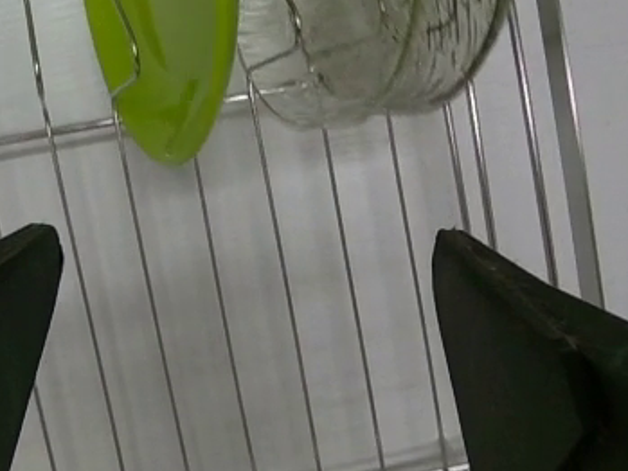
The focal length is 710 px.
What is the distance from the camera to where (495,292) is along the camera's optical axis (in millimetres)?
109

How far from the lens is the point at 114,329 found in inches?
13.44

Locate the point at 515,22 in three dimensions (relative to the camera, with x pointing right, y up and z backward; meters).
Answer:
(0.099, 0.105, -0.345)

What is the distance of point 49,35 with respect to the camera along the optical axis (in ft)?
1.029

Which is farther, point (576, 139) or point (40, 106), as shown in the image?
point (576, 139)

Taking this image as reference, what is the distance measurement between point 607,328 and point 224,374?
0.911ft

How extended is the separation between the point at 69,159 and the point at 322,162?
12.1cm

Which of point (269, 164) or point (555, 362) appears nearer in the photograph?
point (555, 362)

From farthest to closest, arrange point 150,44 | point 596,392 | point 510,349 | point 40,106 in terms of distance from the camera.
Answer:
point 40,106 → point 150,44 → point 510,349 → point 596,392

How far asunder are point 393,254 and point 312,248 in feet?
0.133

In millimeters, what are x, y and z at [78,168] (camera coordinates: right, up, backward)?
(-111, 32, -326)

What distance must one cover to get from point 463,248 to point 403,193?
0.224 metres

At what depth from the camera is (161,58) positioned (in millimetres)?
240

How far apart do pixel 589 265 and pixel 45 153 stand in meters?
0.276

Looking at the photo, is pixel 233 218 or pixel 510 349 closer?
pixel 510 349

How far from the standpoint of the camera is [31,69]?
31.5cm

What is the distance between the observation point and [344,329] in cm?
35.9

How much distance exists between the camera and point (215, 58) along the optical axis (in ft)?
0.660

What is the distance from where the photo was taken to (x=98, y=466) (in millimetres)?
352

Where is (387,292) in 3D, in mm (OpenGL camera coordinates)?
(36, -27, -359)

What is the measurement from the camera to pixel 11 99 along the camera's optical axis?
0.316 m

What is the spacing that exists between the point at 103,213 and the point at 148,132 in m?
0.080

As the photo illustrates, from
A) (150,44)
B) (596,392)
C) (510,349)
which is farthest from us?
(150,44)
